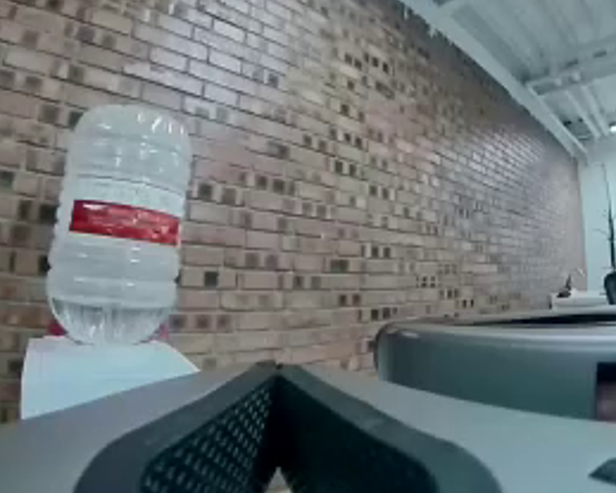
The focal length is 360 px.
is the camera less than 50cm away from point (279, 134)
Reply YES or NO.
NO.
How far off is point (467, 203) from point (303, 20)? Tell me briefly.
Between point (303, 20) and point (467, 203), the distance is 1261mm.
